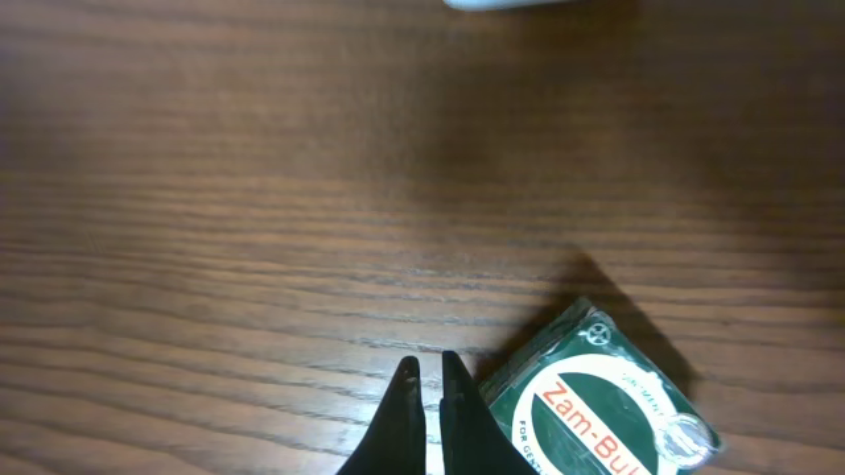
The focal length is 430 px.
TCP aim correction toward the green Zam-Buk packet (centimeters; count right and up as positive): 5.8, -4.2
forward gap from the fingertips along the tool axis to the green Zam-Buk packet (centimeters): 3.2
